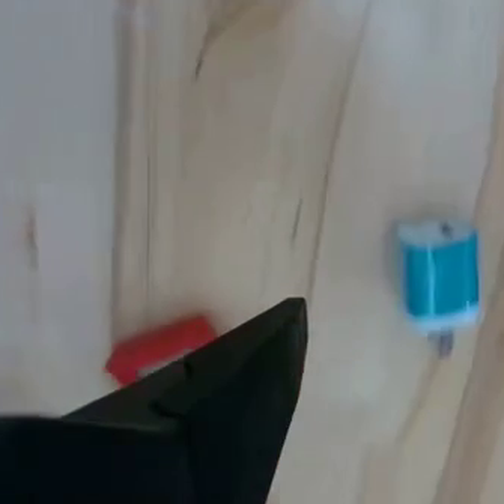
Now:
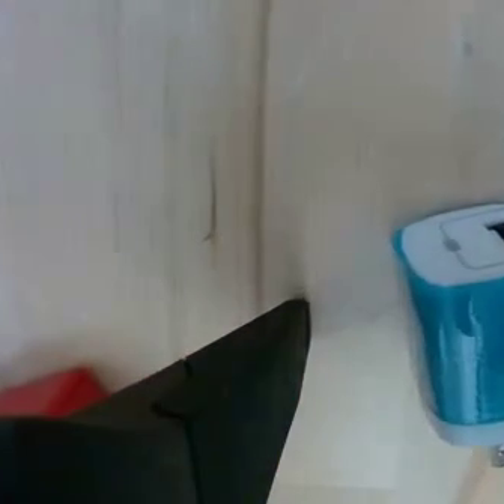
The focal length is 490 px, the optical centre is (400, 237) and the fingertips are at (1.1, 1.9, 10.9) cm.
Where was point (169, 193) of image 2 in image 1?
[274, 211]
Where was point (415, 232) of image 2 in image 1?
[404, 227]
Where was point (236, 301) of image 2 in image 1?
[301, 270]
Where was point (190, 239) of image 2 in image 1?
[280, 237]
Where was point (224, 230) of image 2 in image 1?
[301, 231]
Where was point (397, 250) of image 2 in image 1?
[389, 233]
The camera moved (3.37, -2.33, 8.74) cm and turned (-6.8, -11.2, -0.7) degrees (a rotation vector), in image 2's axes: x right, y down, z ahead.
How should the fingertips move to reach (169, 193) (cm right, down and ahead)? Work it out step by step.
Same point in image 1: (274, 211)
Lens distortion: small
With the camera's turn undone = (274, 211) rotated by (6.8, 11.2, 0.7) degrees = (372, 153)
Parallax in x = 372 - 169 = 203 px
Pixels from centre = 372 - 400 = -28 px
Depth = (focal length * move right - pixels from centre * move ahead) / parallax = (490 * 3.37 - (-28) * 8.74) / 203 = (1651.3 - (-244.72)) / 203 = 1896.02 / 203 = 9.3 cm
Right of the camera = (x - centre x) * depth / focal length = (169 - 400) * 9.3 / 490 = -4.4 cm
Down from the camera = (y - centre y) * depth / focal length = (193 - 237) * 9.3 / 490 = -0.8 cm
From the fingertips = (right, down, depth) - fingertips = (-4.4, -0.8, 9.3) - (1.1, 1.9, 10.9) = (-5.5, -2.7, -1.6) cm
Would closing now pinch that exact spot? no
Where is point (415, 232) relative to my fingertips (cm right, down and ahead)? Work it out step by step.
Same point in image 1: (404, 227)
Lens distortion: small
With the camera's turn undone = (404, 227) rotated by (6.8, 11.2, 0.7) degrees = (502, 168)
Parallax in x = 502 - 415 = 87 px
Pixels from centre = 502 - 400 = 102 px
Depth = (focal length * move right - pixels from centre * move ahead) / parallax = (490 * 3.37 - 102 * 8.74) / 87 = (1651.3 - 891.48) / 87 = 759.82 / 87 = 8.7 cm
Right of the camera = (x - centre x) * depth / focal length = (415 - 400) * 8.7 / 490 = 0.3 cm
Down from the camera = (y - centre y) * depth / focal length = (232 - 237) * 8.7 / 490 = -0.1 cm
From the fingertips = (right, down, depth) - fingertips = (0.3, -0.1, 8.7) - (1.1, 1.9, 10.9) = (-0.8, -2.0, -2.2) cm
Would closing now pinch that exact spot? no
